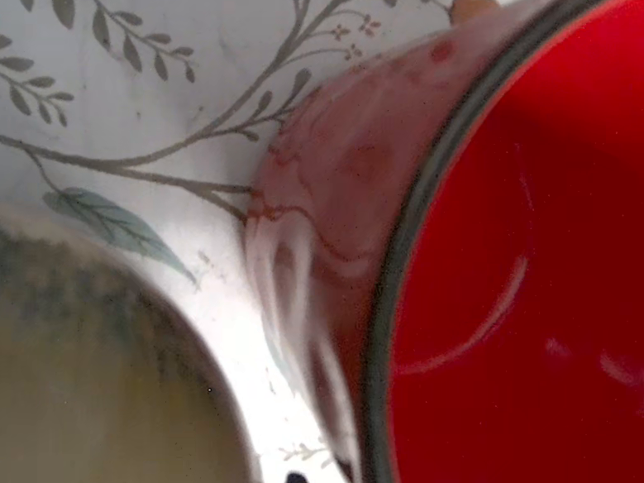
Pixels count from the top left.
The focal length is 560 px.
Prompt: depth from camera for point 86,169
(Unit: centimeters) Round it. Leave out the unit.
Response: 13

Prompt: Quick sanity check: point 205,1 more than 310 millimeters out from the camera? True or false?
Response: False.

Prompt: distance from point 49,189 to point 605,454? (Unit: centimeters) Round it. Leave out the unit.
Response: 13

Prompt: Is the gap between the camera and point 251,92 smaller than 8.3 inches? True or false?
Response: True.

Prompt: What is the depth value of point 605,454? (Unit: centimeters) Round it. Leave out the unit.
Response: 12

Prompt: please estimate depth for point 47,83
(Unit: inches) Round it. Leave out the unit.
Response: 5

